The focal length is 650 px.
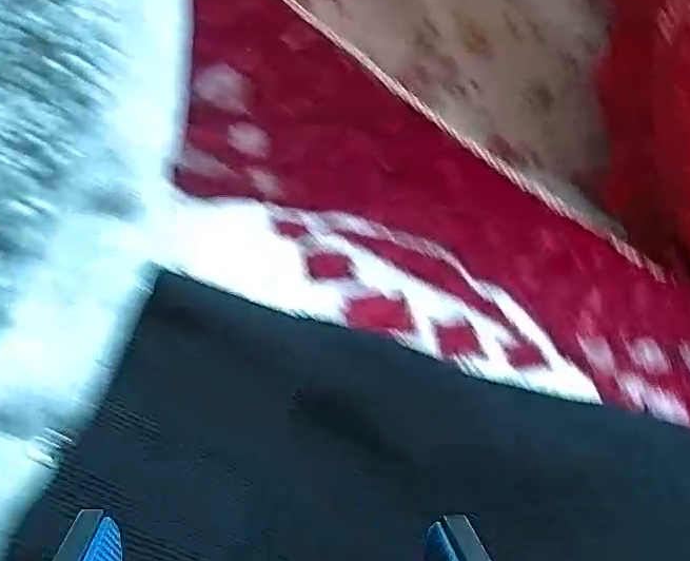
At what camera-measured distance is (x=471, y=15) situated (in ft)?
1.40

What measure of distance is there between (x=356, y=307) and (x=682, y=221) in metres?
0.24

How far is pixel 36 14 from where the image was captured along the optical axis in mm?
199

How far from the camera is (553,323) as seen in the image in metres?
0.27

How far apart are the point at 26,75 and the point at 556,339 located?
0.23m

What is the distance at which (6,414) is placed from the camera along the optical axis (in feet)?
0.53

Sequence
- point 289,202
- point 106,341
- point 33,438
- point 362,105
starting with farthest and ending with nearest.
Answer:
1. point 362,105
2. point 289,202
3. point 106,341
4. point 33,438

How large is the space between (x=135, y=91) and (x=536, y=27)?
0.983 ft

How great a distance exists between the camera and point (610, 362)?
25.4cm

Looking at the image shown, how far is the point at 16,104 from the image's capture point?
0.621 feet

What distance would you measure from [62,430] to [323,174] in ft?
0.60

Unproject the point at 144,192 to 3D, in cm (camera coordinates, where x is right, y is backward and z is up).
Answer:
(-7.1, -22.5, 3.3)

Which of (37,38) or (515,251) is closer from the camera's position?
(37,38)

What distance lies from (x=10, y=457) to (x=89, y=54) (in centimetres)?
14.0

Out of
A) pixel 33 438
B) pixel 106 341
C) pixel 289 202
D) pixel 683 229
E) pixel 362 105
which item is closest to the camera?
pixel 33 438

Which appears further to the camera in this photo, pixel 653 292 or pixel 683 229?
pixel 683 229

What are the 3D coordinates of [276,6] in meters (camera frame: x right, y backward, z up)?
(-0.034, -0.333, 0.151)

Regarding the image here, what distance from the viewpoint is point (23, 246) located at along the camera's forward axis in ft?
0.61

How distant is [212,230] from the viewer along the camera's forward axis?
26.2cm

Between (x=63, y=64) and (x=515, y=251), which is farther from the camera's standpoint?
(x=515, y=251)

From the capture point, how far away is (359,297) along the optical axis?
25.2cm

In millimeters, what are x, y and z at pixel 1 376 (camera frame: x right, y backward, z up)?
(-99, -167, -26)
